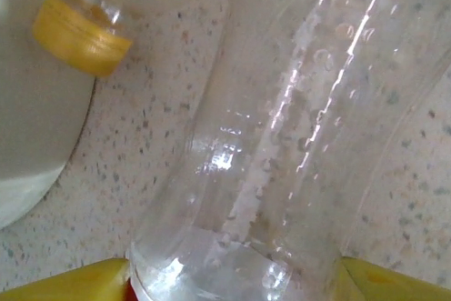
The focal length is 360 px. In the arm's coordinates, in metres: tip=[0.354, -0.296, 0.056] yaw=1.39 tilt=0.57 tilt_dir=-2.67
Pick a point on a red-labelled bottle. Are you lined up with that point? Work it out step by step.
Red-labelled bottle: at (244, 230)
Spot straight below the gripper: (231, 277)
Offset right in the picture ≈ -0.009 m, after correcting for the viewing angle (in raw pixels, the point is right of the landing spot)
Offset up in the picture ≈ 0.003 m
Picture right, in the arm's axes = (cos(yaw), sin(yaw)) = (cos(1.39), sin(1.39)) = (0.180, 0.984)
Picture up, in the arm's axes = (-sin(yaw), cos(yaw)) = (-0.984, 0.180)
Move = offset right × picture right + offset up × picture up = -0.009 × (0.180, 0.984) + 0.003 × (-0.984, 0.180) = (-0.005, -0.008) m
Goal = tip + move = (0.354, -0.296) + (-0.005, -0.008) = (0.349, -0.304) m
Length of the move = √((-0.005)² + (-0.008)²) = 0.009 m
Lined up (within 0.02 m)? 0.009 < 0.02, so yes
